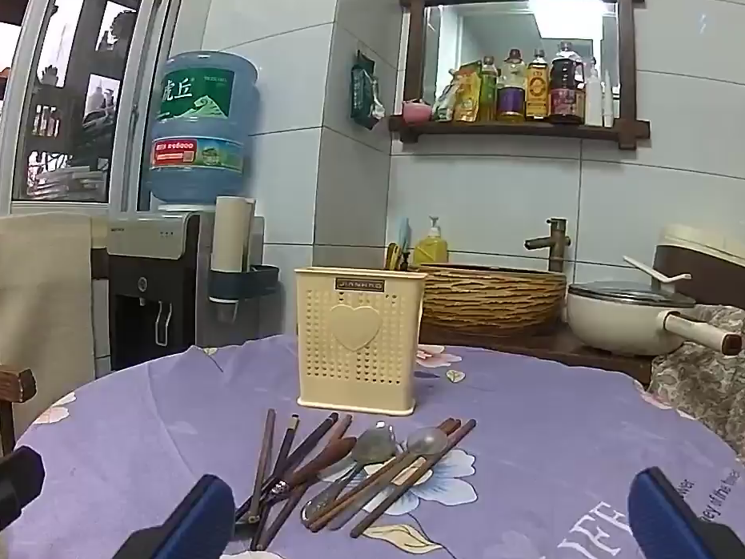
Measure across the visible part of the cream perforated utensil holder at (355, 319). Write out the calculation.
Physical size ≈ 13.2 cm
Opposite edges: (298, 336), (416, 345)
Apparent size = √((416 − 298)² + (345 − 336)²) = 118 px
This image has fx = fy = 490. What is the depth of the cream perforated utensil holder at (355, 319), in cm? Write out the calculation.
Distance from the camera = focal length × physical size / apparent size = 490 × 13.2 / 118 = 54.8 cm
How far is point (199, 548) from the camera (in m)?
0.09
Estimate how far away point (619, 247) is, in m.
1.31
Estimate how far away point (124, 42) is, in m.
1.01
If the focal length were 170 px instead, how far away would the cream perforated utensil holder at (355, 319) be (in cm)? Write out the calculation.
Distance from the camera = focal length × physical size / apparent size = 170 × 13.2 / 118 = 19.0 cm
